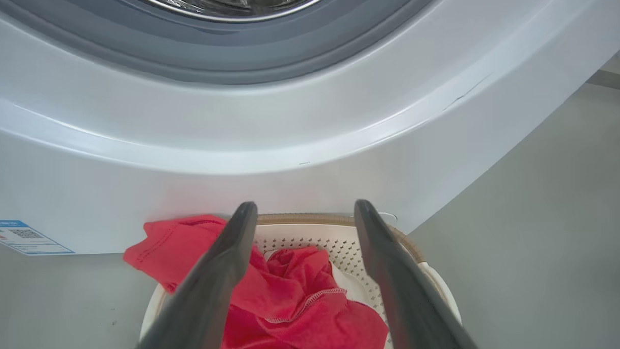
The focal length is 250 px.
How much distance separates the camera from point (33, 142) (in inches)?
6.57

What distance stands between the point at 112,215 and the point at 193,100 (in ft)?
0.58

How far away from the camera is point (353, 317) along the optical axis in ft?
0.84

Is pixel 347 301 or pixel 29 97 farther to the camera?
pixel 347 301

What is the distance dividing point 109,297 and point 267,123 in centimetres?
34.5

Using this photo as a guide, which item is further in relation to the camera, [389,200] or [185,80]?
[389,200]

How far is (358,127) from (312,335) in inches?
8.05

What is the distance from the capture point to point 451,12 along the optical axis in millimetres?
151

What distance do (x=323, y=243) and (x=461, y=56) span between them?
0.859 ft

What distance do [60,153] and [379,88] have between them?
0.817ft

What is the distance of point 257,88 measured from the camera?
0.585 feet

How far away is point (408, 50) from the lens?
16.9 centimetres

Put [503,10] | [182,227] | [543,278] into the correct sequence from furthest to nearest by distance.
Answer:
[543,278], [182,227], [503,10]

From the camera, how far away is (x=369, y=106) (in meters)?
0.20

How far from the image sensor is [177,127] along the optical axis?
7.70 inches

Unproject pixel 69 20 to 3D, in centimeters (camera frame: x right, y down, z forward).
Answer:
(-14.2, -9.1, 13.3)

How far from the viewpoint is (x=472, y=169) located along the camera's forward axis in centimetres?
28.0

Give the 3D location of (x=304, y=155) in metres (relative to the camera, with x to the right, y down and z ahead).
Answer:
(-0.005, -0.017, 0.234)

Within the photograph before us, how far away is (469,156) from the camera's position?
25.6 centimetres

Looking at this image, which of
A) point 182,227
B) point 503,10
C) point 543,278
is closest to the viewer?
point 503,10

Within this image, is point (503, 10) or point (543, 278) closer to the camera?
point (503, 10)

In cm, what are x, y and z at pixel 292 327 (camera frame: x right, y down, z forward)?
(-1.7, 15.1, 24.7)

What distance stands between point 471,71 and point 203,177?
0.23 meters
